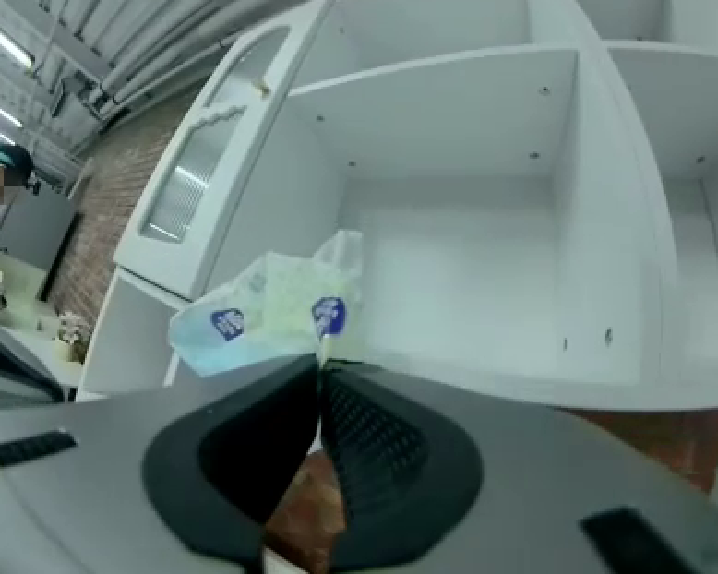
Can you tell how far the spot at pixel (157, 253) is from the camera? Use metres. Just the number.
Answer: 0.33
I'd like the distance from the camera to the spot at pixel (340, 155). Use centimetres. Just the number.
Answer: 46
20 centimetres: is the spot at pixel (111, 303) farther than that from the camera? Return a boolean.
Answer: true
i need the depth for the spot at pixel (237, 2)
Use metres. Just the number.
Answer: 0.77
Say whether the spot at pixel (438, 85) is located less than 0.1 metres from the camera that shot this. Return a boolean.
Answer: false
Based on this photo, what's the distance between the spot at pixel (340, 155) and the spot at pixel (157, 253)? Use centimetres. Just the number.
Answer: 34
